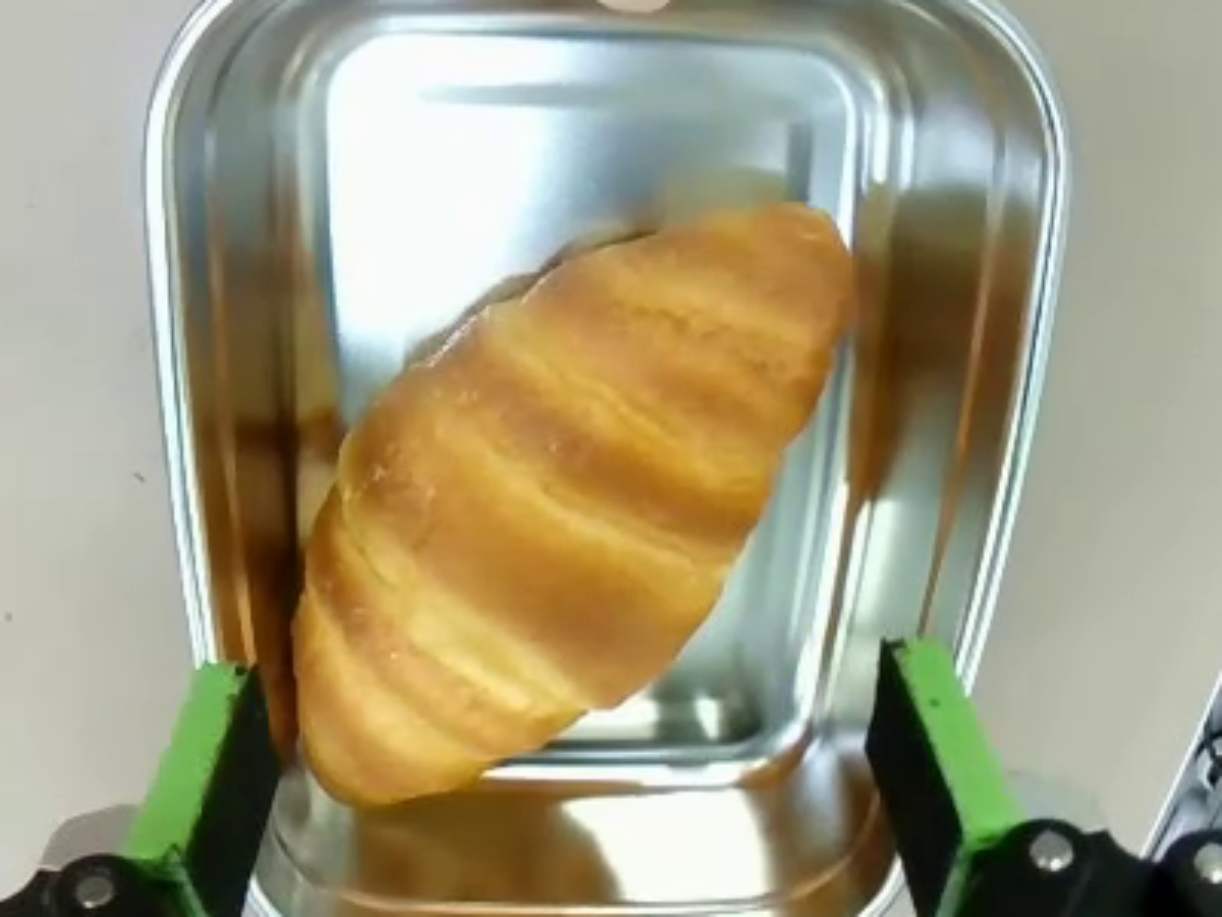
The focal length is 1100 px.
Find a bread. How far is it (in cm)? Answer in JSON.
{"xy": [545, 505], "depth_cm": 16.8}
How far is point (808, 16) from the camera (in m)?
0.17
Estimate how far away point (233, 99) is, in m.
0.15
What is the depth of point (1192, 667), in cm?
23.3
